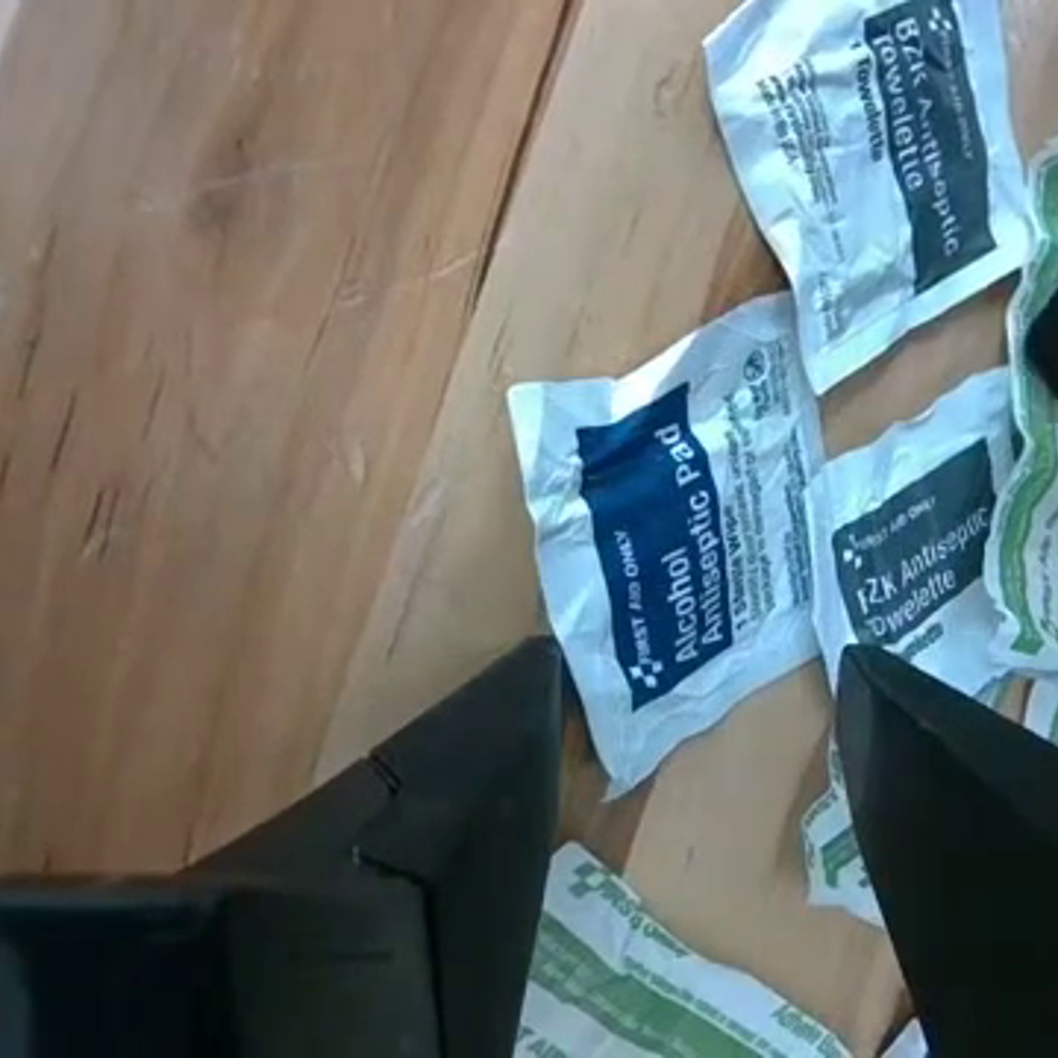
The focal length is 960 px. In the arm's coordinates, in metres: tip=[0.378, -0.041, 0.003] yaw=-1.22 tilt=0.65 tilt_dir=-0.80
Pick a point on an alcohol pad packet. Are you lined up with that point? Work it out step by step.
Alcohol pad packet: pixel (856, 83)
Going straight down, the gripper lands at: (680, 693)
Error right in the picture ≈ 0.021 m
Error up in the picture ≈ 0.072 m
Picture right, in the arm's axes = (cos(yaw), sin(yaw)) = (cos(-1.22), sin(-1.22)) = (0.344, -0.939)
Picture up, in the arm's axes = (-sin(yaw), cos(yaw)) = (0.939, 0.344)
Move = error right · picture right + error up · picture up = 0.021 · (0.344, -0.939) + 0.072 · (0.939, 0.344) = (0.075, 0.005) m
Goal = tip + move = (0.378, -0.041) + (0.075, 0.005) = (0.453, -0.036) m
Length of the move = √(0.075² + 0.005²) = 0.075 m
Lined up (within 0.02 m)? 0.075 ≥ 0.02, so no
